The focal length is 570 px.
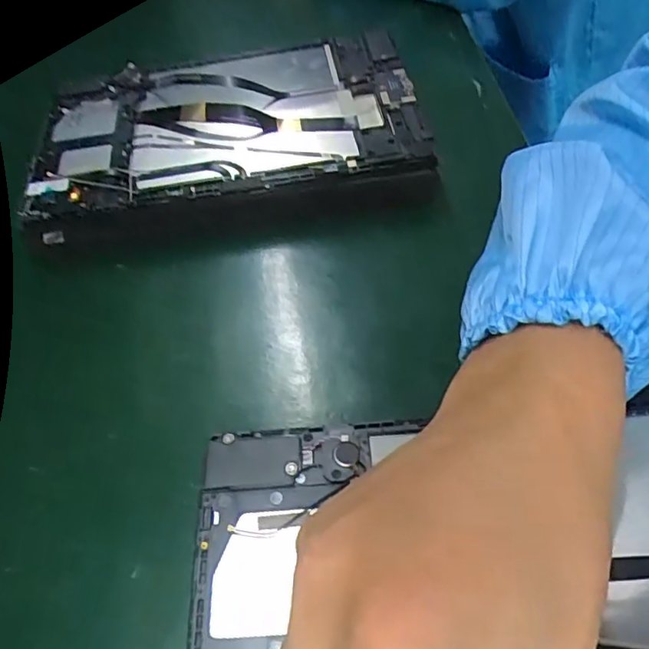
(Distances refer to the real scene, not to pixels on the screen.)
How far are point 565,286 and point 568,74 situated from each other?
2.089 feet

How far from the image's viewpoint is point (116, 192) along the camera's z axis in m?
0.33

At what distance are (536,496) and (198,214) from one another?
9.62 inches

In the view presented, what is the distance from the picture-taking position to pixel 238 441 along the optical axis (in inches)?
9.05

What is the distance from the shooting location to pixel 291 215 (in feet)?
1.09

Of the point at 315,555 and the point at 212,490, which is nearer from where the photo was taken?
the point at 315,555

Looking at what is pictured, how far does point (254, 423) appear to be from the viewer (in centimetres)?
37.9

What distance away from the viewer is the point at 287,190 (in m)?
0.33

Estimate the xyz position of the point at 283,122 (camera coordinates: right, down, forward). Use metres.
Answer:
(-0.026, -0.127, 0.358)

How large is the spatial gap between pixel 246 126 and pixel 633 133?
0.21 m

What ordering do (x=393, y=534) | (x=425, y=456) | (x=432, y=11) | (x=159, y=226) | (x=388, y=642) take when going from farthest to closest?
(x=432, y=11), (x=159, y=226), (x=425, y=456), (x=393, y=534), (x=388, y=642)

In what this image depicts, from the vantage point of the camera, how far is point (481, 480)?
0.493ft

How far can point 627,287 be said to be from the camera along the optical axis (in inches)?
7.35

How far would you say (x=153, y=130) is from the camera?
0.36 metres

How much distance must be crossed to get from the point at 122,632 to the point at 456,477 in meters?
0.15

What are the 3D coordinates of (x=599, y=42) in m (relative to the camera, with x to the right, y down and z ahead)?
(0.339, -0.348, 0.704)

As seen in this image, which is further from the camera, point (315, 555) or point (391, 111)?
point (391, 111)

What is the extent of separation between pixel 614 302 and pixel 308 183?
0.614ft

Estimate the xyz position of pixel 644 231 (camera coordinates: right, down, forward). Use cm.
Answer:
(10.8, -3.1, 19.2)

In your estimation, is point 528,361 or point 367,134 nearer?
point 528,361

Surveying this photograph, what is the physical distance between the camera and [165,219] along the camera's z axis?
326 millimetres

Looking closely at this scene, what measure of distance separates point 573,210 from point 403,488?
0.12 m

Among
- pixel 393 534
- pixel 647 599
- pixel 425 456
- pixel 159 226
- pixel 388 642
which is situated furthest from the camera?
pixel 159 226
